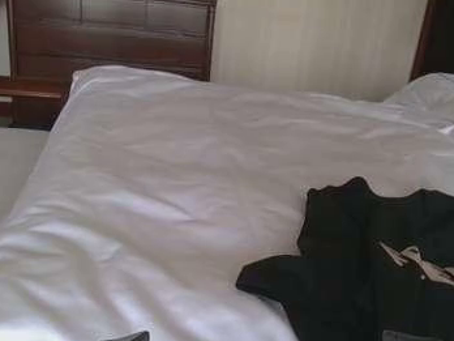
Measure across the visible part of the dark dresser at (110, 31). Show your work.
True size ~ 113.4 cm
Edges: (10, 24), (211, 40)
Size in the image = sqrt((211 - 10)**2 + (40 - 24)**2) = 202 px
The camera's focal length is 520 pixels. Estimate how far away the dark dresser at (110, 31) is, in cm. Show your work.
Distance = focal length * true size / size in the image = 520 * 113.4 / 202 = 291.9 cm
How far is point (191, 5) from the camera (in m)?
2.976
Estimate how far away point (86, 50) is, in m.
2.965
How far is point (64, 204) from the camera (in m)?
0.644
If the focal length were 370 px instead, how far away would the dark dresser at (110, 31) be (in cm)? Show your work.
Distance = focal length * true size / size in the image = 370 * 113.4 / 202 = 207.7 cm
